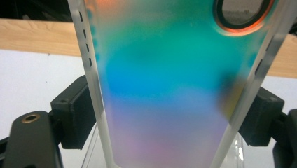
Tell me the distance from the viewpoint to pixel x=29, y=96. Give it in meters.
About 0.221 m.
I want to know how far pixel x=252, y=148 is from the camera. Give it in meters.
Roughly 0.156 m from the viewpoint.
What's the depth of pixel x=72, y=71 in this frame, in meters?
It's roughly 0.233 m from the lens.
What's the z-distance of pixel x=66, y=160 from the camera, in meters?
About 0.172 m.
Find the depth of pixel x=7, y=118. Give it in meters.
Depth: 0.208 m.
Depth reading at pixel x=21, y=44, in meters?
It's about 0.311 m away.
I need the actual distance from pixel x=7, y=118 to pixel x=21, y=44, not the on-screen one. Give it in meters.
Approximately 0.179 m.
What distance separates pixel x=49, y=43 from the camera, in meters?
The depth is 0.303 m.
